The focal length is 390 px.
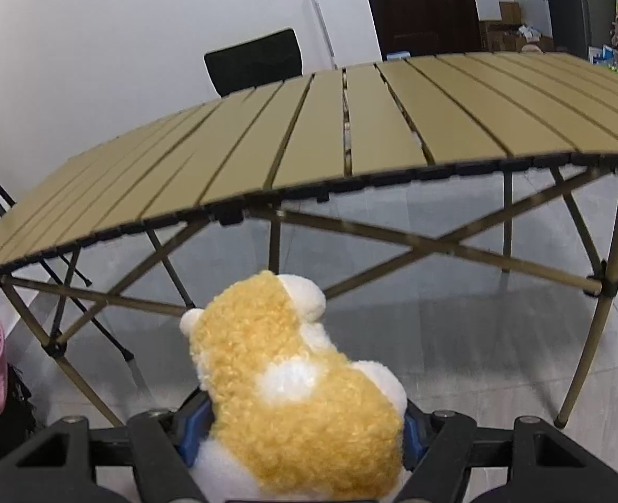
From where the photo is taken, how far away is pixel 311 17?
1.621 m

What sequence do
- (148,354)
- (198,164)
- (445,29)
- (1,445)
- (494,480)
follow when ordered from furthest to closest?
(445,29), (148,354), (1,445), (494,480), (198,164)

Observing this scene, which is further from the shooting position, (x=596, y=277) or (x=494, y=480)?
(x=494, y=480)

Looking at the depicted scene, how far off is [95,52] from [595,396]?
2.481 metres

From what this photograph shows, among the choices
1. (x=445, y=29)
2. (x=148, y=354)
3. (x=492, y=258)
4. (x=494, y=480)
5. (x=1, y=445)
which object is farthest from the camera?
(x=445, y=29)

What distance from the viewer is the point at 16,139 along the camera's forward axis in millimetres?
2036

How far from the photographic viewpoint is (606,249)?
80.8cm

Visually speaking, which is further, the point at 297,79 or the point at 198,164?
the point at 297,79

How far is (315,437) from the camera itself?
89 mm

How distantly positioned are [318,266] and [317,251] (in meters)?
0.071

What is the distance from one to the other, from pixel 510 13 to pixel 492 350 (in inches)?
156.99

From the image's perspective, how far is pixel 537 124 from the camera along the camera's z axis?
0.284 metres

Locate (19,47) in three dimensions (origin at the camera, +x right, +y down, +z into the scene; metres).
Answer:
(-1.741, -1.335, 1.666)

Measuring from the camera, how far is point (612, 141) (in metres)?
0.239

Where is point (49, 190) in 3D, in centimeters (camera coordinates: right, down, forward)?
(-47.4, -12.9, 60.2)

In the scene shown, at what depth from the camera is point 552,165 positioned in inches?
9.38

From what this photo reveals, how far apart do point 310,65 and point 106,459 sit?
194.3 centimetres

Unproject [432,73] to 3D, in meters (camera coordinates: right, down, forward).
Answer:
(0.181, -0.269, 0.521)

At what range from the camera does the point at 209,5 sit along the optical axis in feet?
5.268

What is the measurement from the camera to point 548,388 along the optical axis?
1.881 ft

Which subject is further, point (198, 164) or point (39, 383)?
point (39, 383)

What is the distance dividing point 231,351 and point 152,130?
701 mm

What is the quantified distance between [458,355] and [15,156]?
2.863m
